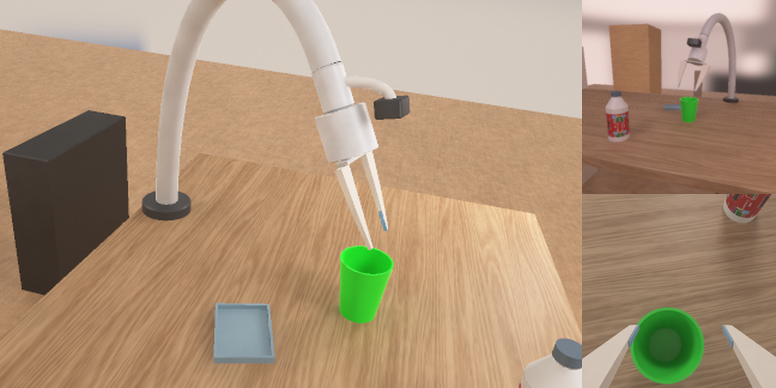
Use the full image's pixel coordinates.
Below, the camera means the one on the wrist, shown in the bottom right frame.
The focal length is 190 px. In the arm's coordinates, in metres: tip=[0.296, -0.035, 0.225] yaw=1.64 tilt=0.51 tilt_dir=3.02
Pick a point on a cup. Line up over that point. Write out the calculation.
Cup: at (667, 345)
Spot straight below the gripper: (671, 335)
Offset right in the picture ≈ -0.005 m
Offset up in the picture ≈ -0.014 m
Picture right, in the arm's axes = (cos(yaw), sin(yaw)) = (cos(1.64), sin(1.64)) = (-0.069, 0.998)
Picture up, in the arm's axes = (-sin(yaw), cos(yaw)) = (-0.998, -0.069)
Move = offset right × picture right + offset up × picture up = -0.005 × (-0.069, 0.998) + (-0.014) × (-0.998, -0.069) = (0.014, -0.004) m
New position = tip + move = (0.296, -0.035) + (0.014, -0.004) = (0.310, -0.039) m
Length of the move = √(0.014² + (-0.004)²) = 0.015 m
Already lined up (within 0.02 m)? 0.015 < 0.02, so yes
